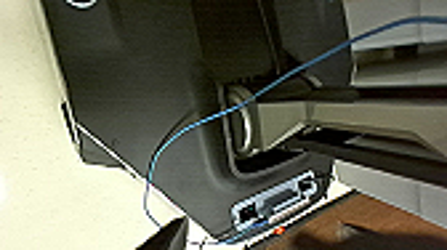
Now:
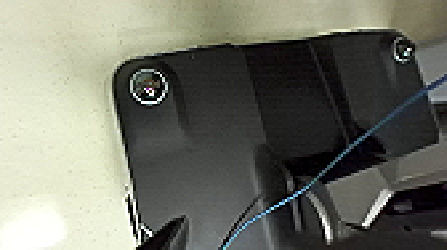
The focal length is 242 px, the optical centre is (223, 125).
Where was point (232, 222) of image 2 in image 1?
[169, 127]
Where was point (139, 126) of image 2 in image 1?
[70, 27]
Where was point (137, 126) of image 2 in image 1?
[67, 27]
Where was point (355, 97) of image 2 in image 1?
[286, 26]
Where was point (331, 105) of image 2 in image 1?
[266, 33]
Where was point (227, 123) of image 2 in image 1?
[164, 35]
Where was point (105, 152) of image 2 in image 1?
[37, 77]
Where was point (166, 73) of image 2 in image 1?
out of view
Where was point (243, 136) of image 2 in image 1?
[180, 49]
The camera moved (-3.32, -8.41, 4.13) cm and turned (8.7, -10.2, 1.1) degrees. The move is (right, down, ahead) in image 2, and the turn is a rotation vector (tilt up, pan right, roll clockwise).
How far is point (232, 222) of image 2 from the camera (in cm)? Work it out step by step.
Same point in image 1: (169, 127)
Lens distortion: small
With the camera's turn undone = (169, 127) rotated by (-8.7, 10.2, -1.1) degrees = (213, 164)
Parallax in y = 164 - 222 = -58 px
Pixels from centre = 164 - 125 = 39 px
Depth = (focal length × move down - pixels from centre × move ahead) / parallax = (242 × (-8.41) - 39 × 4.13) / (-58) = (-2035.22 - 161.07) / (-58) = -2196.29 / (-58) = 37.9 cm
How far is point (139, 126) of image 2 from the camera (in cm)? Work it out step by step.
Same point in image 1: (70, 27)
Lens distortion: small
With the camera's turn undone = (70, 27) rotated by (-8.7, 10.2, -1.1) degrees = (129, 76)
Parallax in y = 76 - 126 = -50 px
Pixels from centre = 76 - 125 = -49 px
Depth = (focal length × move down - pixels from centre × move ahead) / parallax = (242 × (-8.41) - (-49) × 4.13) / (-50) = (-2035.22 - (-202.37)) / (-50) = -1832.85 / (-50) = 36.7 cm
